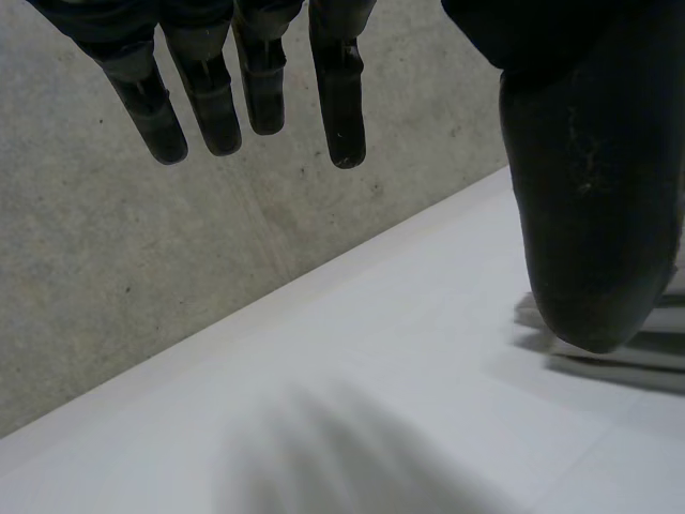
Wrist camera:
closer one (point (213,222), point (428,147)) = point (213,222)
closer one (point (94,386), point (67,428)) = point (67,428)
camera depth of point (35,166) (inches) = 20.8
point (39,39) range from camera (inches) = 20.6
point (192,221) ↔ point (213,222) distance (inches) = 1.2
